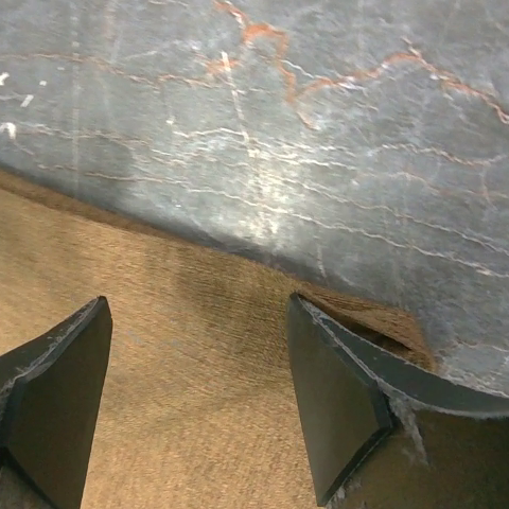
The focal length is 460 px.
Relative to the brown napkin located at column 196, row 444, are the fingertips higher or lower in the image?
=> higher
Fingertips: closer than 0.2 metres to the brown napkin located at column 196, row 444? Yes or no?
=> yes
